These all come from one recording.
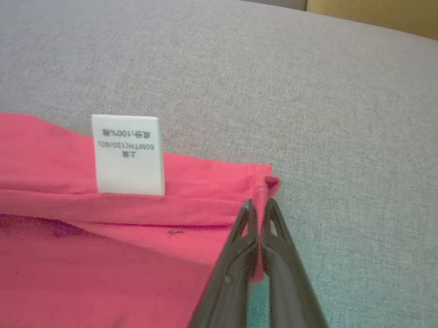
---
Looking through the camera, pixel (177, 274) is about 13.5 cm away.
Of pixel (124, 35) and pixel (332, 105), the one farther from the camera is pixel (124, 35).
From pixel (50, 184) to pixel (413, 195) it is 23.0 cm.
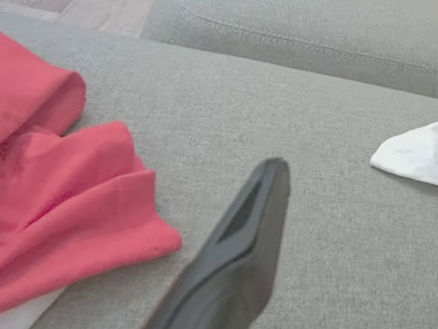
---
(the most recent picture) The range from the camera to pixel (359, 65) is 58.3 cm.
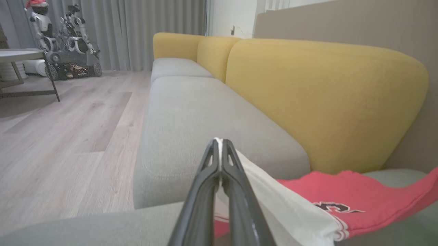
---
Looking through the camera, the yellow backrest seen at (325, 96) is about 54.7 cm away.
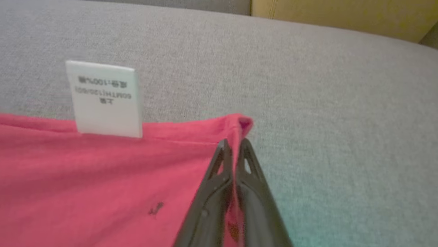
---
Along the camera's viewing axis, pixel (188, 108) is 16.2 cm out.
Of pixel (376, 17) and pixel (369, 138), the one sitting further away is pixel (376, 17).
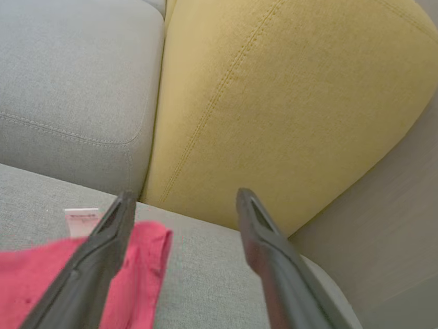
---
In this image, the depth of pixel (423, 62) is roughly 33.3 cm.
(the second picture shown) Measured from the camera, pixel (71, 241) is 23.3 cm away.
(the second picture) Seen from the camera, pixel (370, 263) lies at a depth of 24.9 cm.
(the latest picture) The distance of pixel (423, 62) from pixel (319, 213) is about 28.1 cm.
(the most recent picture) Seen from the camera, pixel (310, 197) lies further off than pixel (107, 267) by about 37.4 cm.
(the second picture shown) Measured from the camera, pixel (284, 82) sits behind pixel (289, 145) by 9.6 cm.
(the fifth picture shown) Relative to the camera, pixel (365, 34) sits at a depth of 29.8 cm.
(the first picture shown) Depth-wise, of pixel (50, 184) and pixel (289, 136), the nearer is pixel (50, 184).
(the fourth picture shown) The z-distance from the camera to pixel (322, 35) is 24.6 cm.
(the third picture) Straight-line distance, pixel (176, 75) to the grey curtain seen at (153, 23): 218.9 cm.
